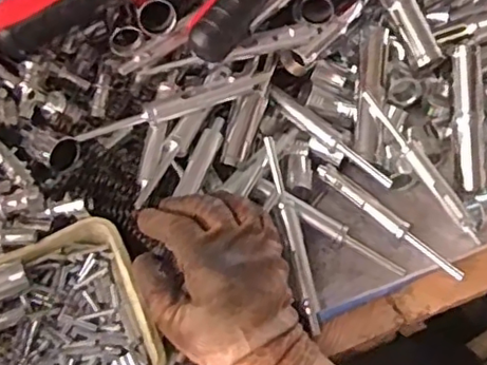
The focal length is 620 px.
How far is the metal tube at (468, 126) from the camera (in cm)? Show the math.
Edges: (466, 43), (470, 192)
Actual span ≈ 13.0 cm
Apparent span = √((470 - 466)² + (192 - 43)²) = 149 px
Distance = focal length × actual span / apparent span = 620 × 13.0 / 149 = 54.1 cm
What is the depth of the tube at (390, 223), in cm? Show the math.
Edges: (318, 167), (463, 276)
Actual span ≈ 15.3 cm
Apparent span = √((463 - 318)² + (276 - 167)²) = 181 px
Distance = focal length × actual span / apparent span = 620 × 15.3 / 181 = 52.4 cm
